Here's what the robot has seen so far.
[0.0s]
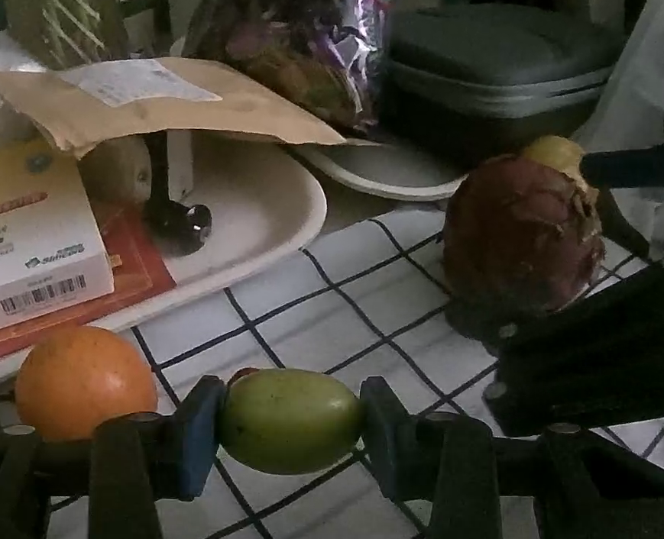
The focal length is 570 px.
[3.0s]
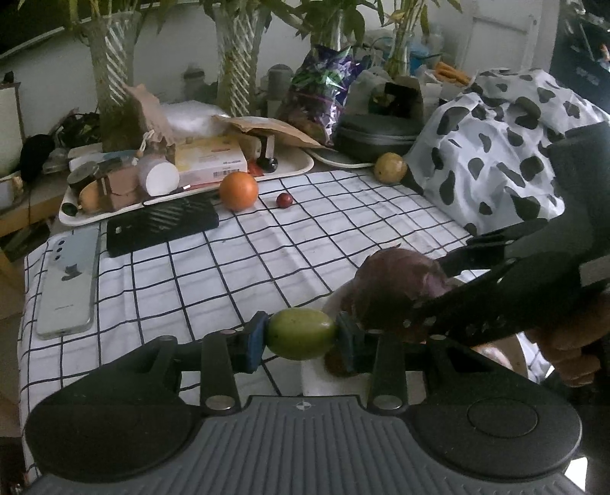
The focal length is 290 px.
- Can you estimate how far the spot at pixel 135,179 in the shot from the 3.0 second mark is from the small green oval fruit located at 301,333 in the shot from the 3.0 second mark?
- 0.332 m.
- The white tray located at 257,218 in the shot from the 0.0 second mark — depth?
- 0.303 m.
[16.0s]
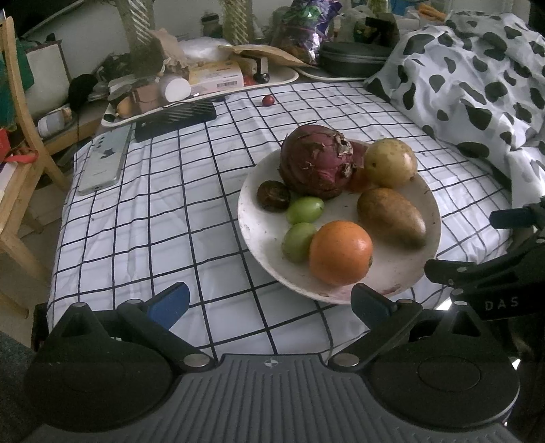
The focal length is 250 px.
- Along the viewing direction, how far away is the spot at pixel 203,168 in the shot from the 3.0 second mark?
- 0.387 m.
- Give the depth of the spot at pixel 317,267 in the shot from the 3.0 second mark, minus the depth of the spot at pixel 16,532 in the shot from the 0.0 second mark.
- 0.250 m.
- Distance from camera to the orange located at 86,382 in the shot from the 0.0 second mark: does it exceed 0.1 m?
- Yep.
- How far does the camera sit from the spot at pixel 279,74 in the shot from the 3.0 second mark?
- 0.735 m.
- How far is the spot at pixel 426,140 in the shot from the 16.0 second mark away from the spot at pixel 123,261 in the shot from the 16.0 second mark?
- 0.485 m.
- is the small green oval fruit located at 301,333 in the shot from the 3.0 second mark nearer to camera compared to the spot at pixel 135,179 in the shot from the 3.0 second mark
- Yep.
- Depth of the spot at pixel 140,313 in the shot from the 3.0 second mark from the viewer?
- 0.235 m.
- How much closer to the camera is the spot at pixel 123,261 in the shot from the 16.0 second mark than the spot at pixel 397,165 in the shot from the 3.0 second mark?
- 0.217 m.
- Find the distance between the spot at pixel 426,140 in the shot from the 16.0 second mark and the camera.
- 0.363 m.
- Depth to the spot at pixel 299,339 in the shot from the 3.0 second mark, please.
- 0.132 m.
